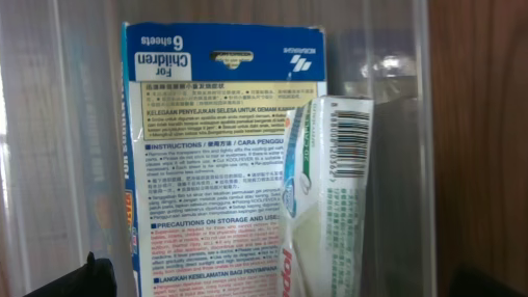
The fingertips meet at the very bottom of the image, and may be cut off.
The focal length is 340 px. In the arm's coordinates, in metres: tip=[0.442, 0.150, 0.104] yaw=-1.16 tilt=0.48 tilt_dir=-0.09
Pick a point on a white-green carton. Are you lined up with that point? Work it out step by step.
White-green carton: at (328, 126)
Where the gripper would land: (242, 230)
Offset right in the picture ~ 0.027 m
Offset up in the picture ~ 0.048 m
Picture right, in the arm's axes = (cos(yaw), sin(yaw)) = (cos(-1.16), sin(-1.16)) = (0.399, -0.917)
Picture up, in the arm's axes = (-sin(yaw), cos(yaw)) = (0.917, 0.399)
Move = offset right * picture right + offset up * picture up = 0.027 * (0.399, -0.917) + 0.048 * (0.917, 0.399) = (0.055, -0.006) m
New position = tip + move = (0.442, 0.150) + (0.055, -0.006) = (0.497, 0.144) m
Length of the move = sqrt(0.055**2 + (-0.006)**2) = 0.055 m
Lined up (within 0.02 m)? 0.055 >= 0.02, so no
